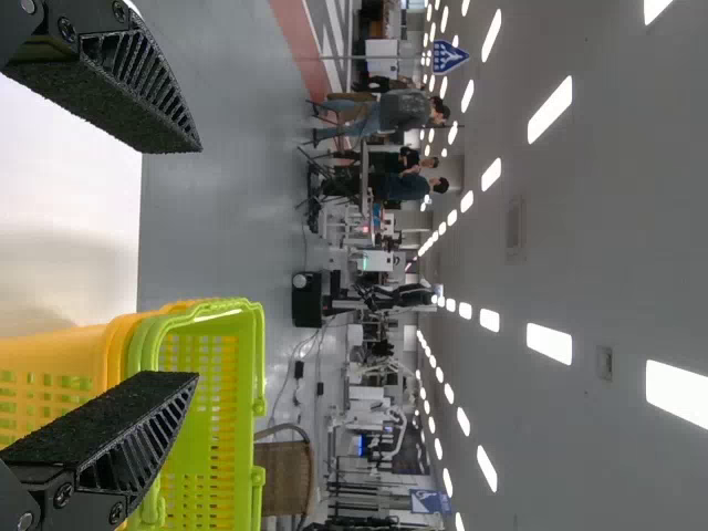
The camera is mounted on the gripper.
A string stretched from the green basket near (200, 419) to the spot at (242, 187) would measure 274 centimetres.
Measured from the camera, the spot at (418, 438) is 914 centimetres away.
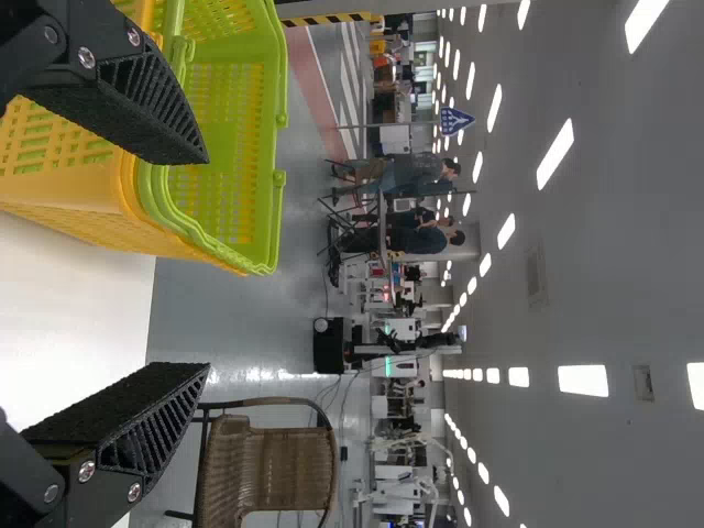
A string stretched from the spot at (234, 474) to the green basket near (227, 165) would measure 141 centimetres.
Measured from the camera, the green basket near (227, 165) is 57 centimetres away.
